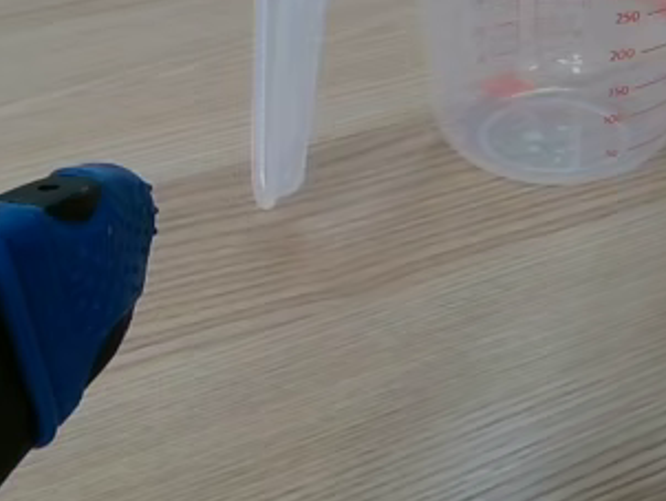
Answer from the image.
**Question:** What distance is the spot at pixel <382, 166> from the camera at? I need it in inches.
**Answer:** 10.9 in

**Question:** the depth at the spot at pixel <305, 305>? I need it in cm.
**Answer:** 22.9 cm

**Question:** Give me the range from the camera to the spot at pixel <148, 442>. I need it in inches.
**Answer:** 7.8 in

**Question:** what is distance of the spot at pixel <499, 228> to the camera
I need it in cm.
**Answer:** 24.5 cm

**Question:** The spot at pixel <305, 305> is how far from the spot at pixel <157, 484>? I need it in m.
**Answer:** 0.061 m

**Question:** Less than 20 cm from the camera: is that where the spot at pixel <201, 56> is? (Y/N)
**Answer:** N

